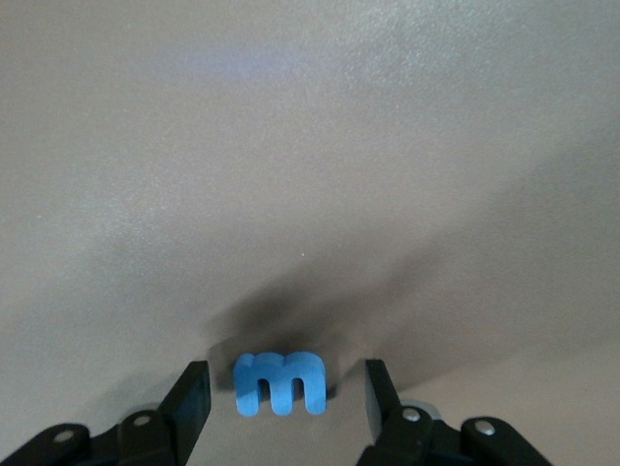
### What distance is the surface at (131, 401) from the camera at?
16.6 centimeters

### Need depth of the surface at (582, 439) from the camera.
15.7 centimeters

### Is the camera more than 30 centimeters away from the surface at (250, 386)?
No

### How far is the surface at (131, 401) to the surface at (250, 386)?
6.0 centimeters

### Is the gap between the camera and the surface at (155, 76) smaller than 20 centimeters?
Yes

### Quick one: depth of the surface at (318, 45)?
13.1 centimeters

